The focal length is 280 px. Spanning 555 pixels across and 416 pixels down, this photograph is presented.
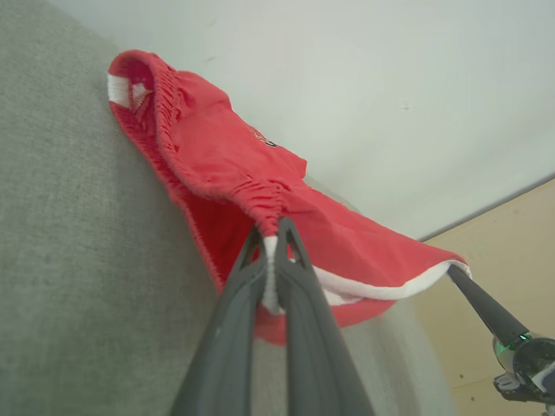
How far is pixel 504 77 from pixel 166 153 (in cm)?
79.8

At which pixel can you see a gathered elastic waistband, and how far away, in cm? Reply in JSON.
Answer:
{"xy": [169, 115], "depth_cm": 17.5}

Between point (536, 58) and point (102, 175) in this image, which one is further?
point (536, 58)

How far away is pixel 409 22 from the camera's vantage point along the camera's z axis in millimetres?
479

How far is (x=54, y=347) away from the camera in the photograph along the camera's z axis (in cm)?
9.2

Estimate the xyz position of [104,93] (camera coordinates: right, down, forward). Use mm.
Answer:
(-122, -81, 190)

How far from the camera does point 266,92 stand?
0.505 meters

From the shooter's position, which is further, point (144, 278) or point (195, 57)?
point (195, 57)

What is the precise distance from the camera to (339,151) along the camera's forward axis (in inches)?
26.85

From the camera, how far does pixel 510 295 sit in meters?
1.086

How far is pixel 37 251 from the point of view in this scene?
103 millimetres

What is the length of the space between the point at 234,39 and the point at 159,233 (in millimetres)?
375

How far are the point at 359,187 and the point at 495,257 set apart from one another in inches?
31.32

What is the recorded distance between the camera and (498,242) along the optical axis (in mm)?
1167

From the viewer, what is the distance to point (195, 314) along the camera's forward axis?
0.148 m

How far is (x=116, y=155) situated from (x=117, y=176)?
1.7 cm

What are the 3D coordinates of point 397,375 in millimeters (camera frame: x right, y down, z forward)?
(152, 213, 342)

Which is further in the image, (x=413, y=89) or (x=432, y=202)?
(x=432, y=202)
